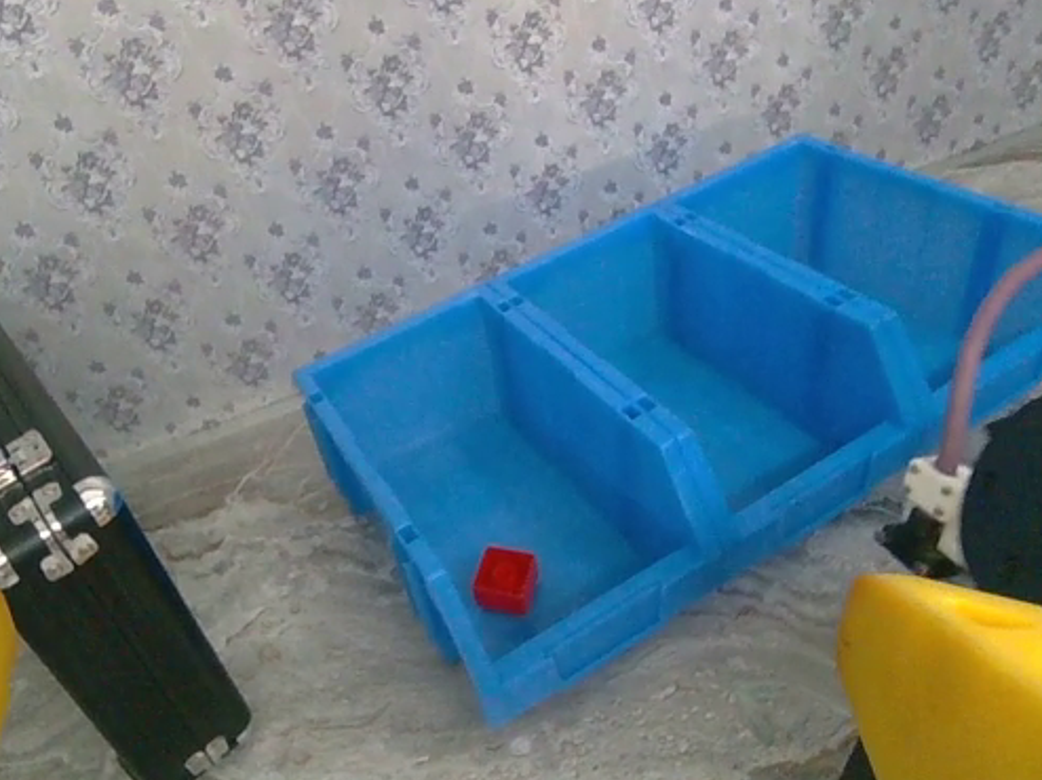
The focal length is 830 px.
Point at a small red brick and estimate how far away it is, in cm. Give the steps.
Location: (505, 578)
Edges: (499, 614), (510, 548)
Apparent span = √((510 − 499)² + (614 − 548)²) = 67 px
Real span ≈ 3.9 cm
Depth = focal length × real span / apparent span = 830 × 3.9 / 67 = 48.3 cm
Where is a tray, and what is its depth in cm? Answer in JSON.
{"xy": [515, 462], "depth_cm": 59.5}
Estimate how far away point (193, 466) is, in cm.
67.4
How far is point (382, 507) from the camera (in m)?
0.445
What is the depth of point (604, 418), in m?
0.485
